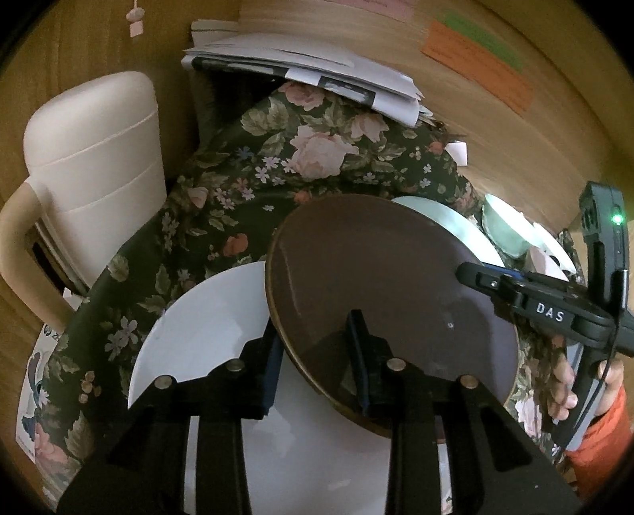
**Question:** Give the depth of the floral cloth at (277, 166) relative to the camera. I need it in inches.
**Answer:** 8

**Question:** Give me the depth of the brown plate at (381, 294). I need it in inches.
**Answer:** 6

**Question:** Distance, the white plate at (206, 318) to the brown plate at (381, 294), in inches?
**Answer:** 4

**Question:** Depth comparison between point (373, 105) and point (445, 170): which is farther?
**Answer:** point (445, 170)

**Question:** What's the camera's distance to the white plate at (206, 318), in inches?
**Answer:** 5

